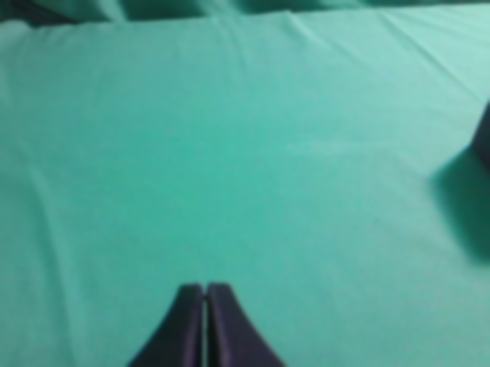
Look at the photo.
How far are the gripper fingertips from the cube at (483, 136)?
Close to 34.0 cm.
